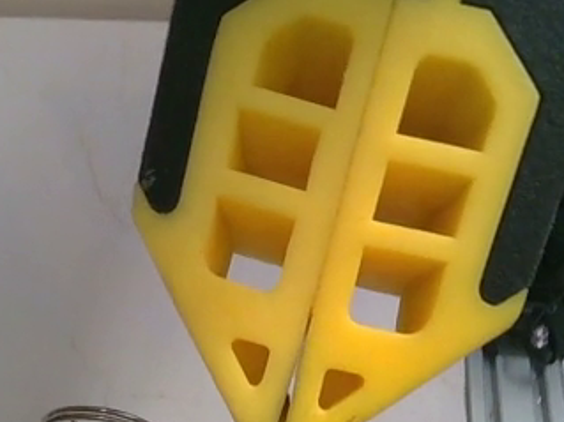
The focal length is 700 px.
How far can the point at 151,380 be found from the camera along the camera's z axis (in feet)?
1.485

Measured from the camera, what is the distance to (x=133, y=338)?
0.475 metres

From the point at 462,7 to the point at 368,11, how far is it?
0.011 m

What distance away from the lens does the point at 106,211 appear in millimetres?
562

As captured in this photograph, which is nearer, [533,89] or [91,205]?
[533,89]

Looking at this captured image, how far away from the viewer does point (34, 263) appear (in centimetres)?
52.5

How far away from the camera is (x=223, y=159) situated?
8.7cm

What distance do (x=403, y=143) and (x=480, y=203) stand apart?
0.012m

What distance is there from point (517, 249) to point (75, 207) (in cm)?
51.9

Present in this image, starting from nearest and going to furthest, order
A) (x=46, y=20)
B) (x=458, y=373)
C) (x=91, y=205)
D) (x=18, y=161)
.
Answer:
(x=458, y=373) → (x=91, y=205) → (x=18, y=161) → (x=46, y=20)

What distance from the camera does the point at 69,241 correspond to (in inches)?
21.27

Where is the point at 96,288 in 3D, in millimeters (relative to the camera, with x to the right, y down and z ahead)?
(-137, 58, 507)

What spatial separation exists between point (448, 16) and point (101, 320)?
44.2cm

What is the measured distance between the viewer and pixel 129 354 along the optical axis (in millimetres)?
467

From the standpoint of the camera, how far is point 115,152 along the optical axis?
2.003 feet

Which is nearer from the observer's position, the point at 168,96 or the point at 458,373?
the point at 168,96

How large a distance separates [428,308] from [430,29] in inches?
1.36

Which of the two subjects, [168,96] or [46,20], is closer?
[168,96]

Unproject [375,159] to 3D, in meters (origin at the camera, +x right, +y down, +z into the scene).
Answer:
(0.011, -0.006, 0.085)

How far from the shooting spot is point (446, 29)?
0.271ft

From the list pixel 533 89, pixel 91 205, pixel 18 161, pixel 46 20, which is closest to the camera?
pixel 533 89

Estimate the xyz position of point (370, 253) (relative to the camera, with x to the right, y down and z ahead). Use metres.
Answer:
(0.011, 0.005, 0.088)
